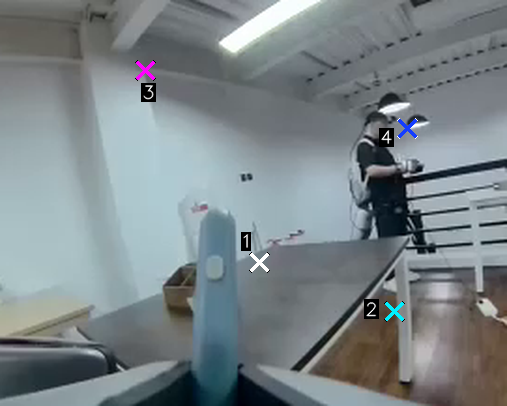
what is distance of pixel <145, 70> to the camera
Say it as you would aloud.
Two hundred forty-nine centimetres
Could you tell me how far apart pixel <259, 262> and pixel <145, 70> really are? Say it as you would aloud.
Two hundred twenty-two centimetres
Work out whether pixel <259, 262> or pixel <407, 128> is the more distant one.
Pixel <407, 128>
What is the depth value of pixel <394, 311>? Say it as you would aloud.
Two hundred sixteen centimetres
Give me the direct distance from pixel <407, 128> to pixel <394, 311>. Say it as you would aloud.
Three hundred ninety-five centimetres
